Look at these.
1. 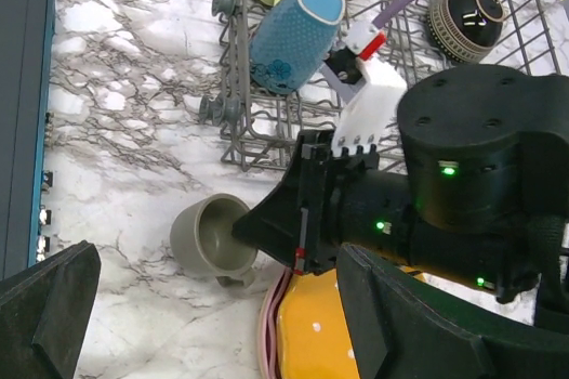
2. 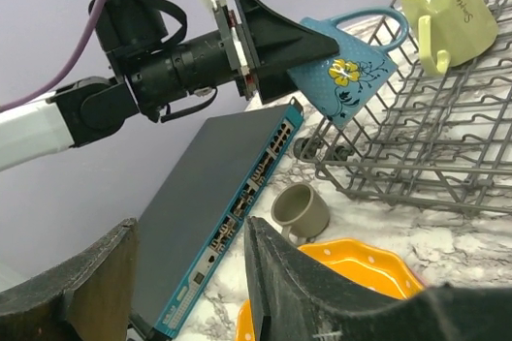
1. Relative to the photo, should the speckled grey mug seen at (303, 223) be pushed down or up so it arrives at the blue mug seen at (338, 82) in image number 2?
up
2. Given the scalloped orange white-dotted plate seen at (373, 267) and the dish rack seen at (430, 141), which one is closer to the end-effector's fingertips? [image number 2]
scalloped orange white-dotted plate
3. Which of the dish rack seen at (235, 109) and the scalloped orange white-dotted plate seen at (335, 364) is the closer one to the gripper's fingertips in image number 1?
dish rack
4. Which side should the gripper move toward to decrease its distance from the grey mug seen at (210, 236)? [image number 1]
left
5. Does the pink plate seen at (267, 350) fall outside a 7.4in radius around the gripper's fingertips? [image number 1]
Yes.
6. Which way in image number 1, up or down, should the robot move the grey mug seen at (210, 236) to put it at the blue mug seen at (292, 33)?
up
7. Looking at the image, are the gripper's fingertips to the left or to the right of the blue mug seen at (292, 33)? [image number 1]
left
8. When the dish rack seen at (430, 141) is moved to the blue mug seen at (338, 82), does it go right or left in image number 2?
left
